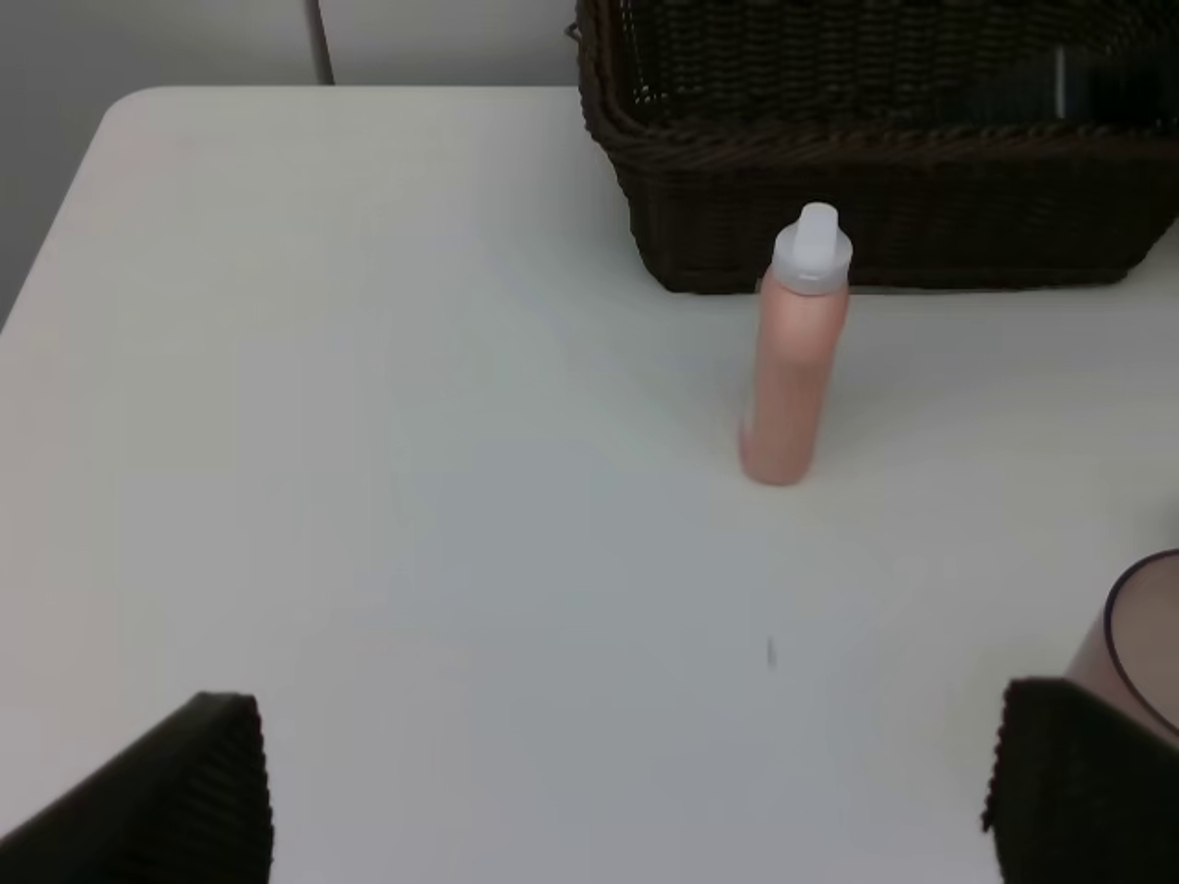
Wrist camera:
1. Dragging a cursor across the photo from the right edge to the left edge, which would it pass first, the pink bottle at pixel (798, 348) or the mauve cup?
the mauve cup
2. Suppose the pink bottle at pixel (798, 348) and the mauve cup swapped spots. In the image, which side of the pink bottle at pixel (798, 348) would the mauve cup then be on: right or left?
left
